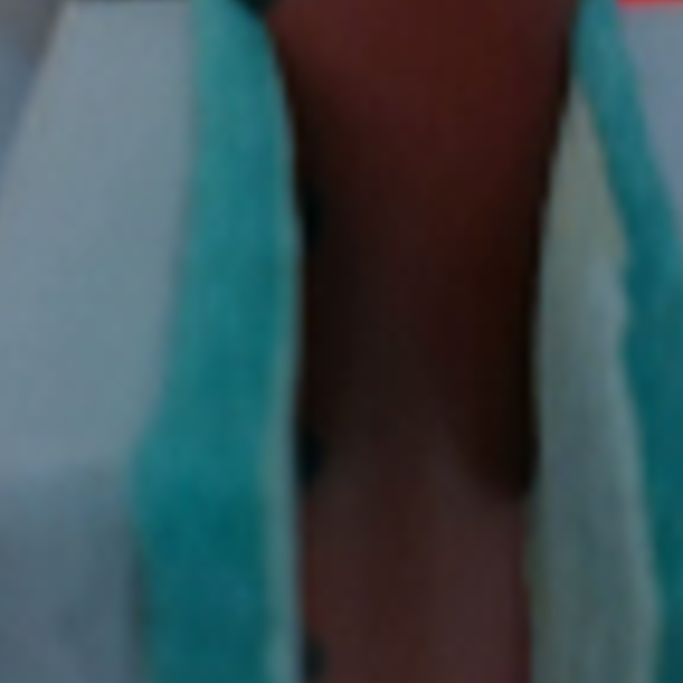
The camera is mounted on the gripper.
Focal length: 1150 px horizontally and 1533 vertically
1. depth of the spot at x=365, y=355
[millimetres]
about 74 millimetres
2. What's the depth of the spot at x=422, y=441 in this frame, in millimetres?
about 76 millimetres
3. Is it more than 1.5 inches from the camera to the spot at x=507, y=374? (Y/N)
Y
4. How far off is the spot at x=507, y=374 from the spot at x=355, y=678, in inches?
about 0.8 inches
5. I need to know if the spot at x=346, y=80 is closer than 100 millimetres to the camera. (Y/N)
Y
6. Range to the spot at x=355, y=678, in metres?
about 0.082 metres
